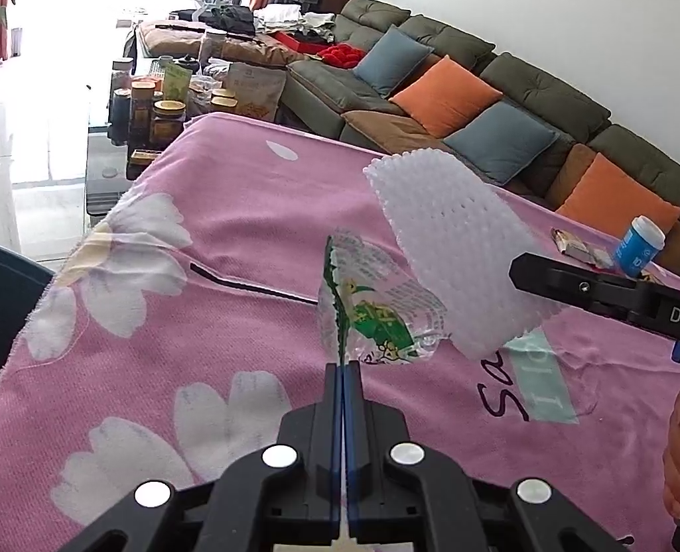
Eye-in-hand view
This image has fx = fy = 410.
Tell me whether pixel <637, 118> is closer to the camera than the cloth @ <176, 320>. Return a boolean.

False

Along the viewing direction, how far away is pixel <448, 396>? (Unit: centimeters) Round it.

About 26 centimeters

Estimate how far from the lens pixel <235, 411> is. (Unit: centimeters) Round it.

About 20 centimeters

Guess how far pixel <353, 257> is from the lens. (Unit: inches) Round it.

About 6 inches

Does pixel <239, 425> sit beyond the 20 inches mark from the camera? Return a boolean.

False

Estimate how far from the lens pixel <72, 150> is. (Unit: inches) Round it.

About 78 inches

